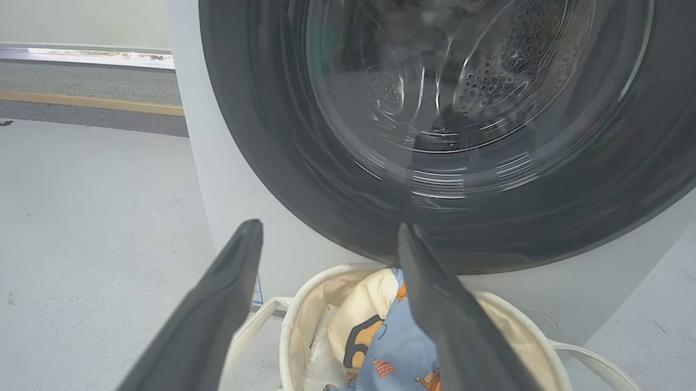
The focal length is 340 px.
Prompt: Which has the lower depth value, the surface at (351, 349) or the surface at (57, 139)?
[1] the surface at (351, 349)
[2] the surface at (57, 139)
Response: 1

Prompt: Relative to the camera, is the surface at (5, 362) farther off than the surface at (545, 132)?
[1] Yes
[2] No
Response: 1

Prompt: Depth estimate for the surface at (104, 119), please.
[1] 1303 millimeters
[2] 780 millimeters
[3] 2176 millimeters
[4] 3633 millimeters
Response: 1

